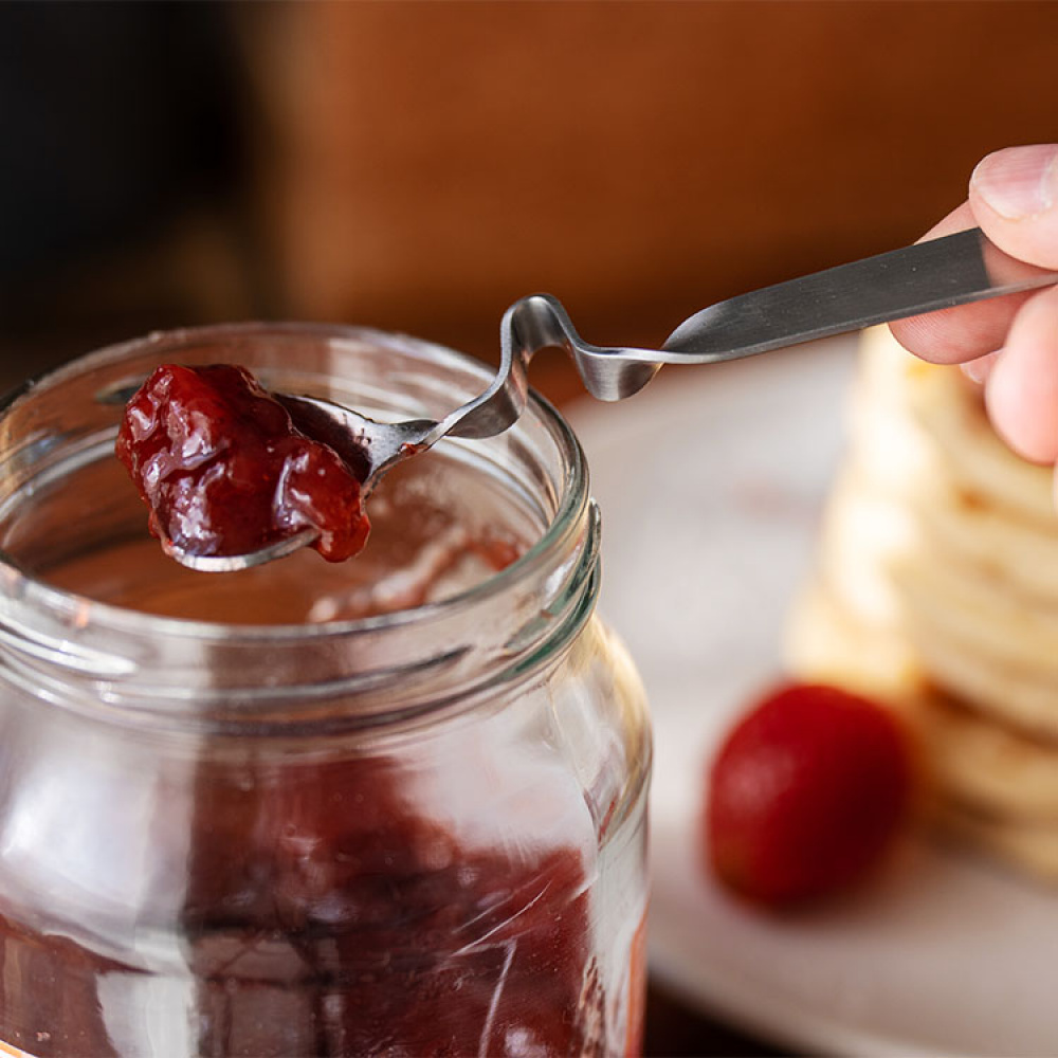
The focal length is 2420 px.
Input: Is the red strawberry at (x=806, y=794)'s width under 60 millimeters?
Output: Yes
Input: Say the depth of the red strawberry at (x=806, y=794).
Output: 36.1 centimeters
